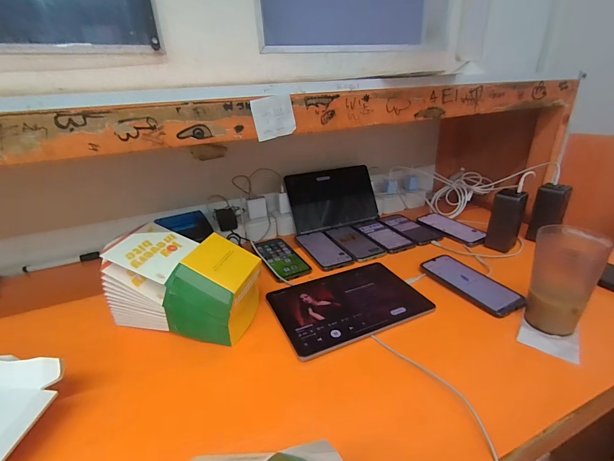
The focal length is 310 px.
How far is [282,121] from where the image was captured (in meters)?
0.449

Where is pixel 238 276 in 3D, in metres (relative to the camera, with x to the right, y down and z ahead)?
(-0.100, 0.067, 0.445)

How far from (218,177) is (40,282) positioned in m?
0.466

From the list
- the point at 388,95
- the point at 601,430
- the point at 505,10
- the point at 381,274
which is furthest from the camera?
the point at 505,10

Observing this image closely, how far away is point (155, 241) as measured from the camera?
500 millimetres

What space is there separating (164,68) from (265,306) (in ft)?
1.782

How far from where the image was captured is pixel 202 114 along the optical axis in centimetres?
40.5

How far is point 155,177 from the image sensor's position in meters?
0.780

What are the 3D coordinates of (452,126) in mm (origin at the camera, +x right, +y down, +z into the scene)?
(449, -320, 946)

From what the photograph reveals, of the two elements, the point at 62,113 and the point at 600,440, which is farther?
the point at 600,440

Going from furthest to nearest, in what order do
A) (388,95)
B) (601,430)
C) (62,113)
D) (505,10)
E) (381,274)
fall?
(505,10) > (601,430) > (381,274) > (388,95) > (62,113)

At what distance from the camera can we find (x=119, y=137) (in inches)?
14.89

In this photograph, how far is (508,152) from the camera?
807 mm

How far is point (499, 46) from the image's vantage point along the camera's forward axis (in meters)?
1.131

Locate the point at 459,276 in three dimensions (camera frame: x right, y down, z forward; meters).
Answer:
(0.285, 0.086, 0.575)

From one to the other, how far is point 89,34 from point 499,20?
1.276 m

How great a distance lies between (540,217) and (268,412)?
69.6cm

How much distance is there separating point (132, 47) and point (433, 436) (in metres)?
0.823

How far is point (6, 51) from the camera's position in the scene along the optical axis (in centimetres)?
54.8

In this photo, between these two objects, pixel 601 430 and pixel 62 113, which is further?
pixel 601 430

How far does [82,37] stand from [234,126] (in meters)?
0.428

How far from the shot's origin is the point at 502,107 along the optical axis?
0.598 m

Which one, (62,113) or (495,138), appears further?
(495,138)
